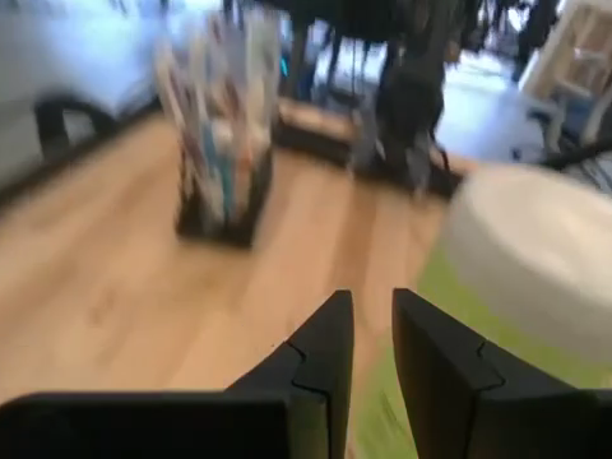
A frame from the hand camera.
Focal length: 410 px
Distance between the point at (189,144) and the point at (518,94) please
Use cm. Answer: 469.2 centimeters
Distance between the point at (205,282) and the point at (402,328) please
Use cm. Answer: 32.7 centimeters
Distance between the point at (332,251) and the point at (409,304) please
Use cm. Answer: 37.4 centimeters
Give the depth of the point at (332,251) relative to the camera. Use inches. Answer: 18.4 inches
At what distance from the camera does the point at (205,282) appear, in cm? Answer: 39.6 centimeters
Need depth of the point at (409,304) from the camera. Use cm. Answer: 9.3 centimeters
